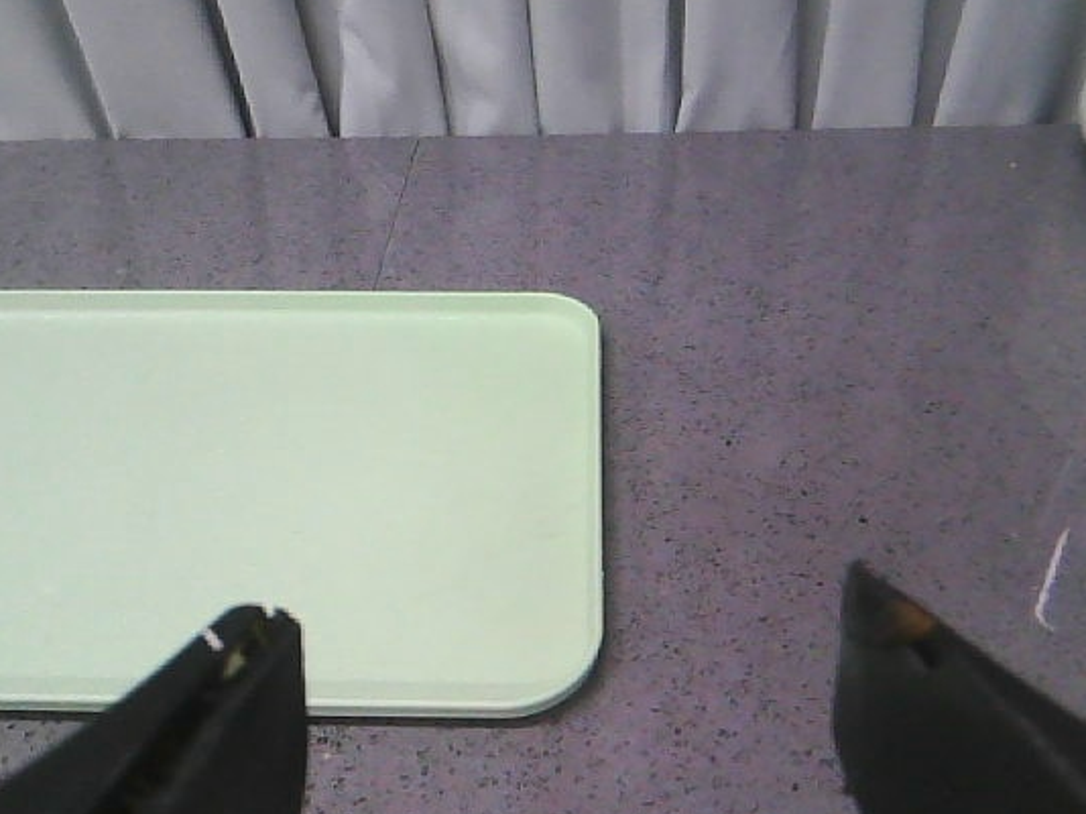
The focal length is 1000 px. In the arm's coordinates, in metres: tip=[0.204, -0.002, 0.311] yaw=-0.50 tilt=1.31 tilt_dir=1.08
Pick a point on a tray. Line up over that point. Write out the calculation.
Tray: pixel (131, 462)
Where the gripper would land: below the picture
Error right in the picture ≈ -0.201 m
Error up in the picture ≈ 0.276 m
Picture right, in the arm's axes = (cos(yaw), sin(yaw)) = (cos(-0.50), sin(-0.50)) = (0.878, -0.479)
Picture up, in the arm's axes = (-sin(yaw), cos(yaw)) = (0.479, 0.878)
Move = error right * picture right + error up * picture up = -0.201 * (0.878, -0.479) + 0.276 * (0.479, 0.878) = (-0.044, 0.339) m
Goal = tip + move = (0.204, -0.002) + (-0.044, 0.339) = (0.160, 0.337) m
Distance to move = sqrt((-0.044)^2 + 0.339^2) = 0.342 m
Lined up to begin with (within 0.02 m)? 0.342 >= 0.02, so no
